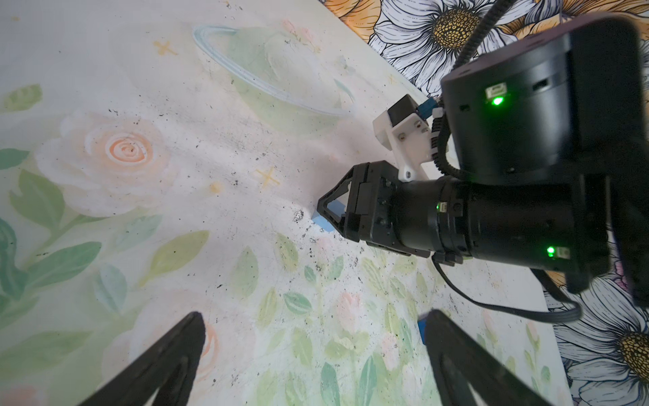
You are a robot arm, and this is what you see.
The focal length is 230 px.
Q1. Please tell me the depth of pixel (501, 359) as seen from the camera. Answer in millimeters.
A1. Looking through the camera, pixel (501, 359) is about 416 millimeters away.

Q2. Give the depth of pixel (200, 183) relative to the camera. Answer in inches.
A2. The camera sees pixel (200, 183) at a depth of 9.5 inches.

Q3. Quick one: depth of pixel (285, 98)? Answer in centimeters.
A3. The camera is separated from pixel (285, 98) by 34.5 centimeters.

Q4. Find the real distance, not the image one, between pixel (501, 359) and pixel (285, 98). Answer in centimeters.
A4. Straight-line distance, pixel (501, 359) to pixel (285, 98): 57.2 centimeters.

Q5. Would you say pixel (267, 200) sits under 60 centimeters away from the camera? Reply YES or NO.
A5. YES

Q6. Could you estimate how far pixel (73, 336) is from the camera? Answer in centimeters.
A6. Seen from the camera, pixel (73, 336) lies at a depth of 16.3 centimeters.

